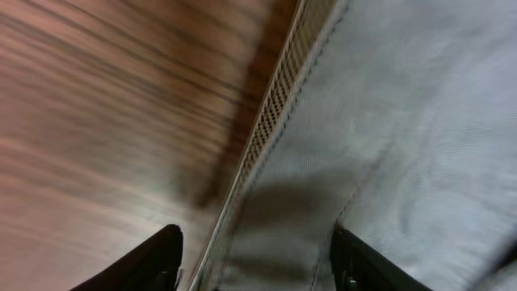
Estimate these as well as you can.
Lining my fingers up with the grey cloth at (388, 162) takes a sideways move of 2.1 inches right.
The gripper's remaining advance to be level with the grey cloth is 0.8 inches.
Measured in the wrist cam image, the grey cloth's vertical distance from the end effector's aim line is 0.8 inches up.
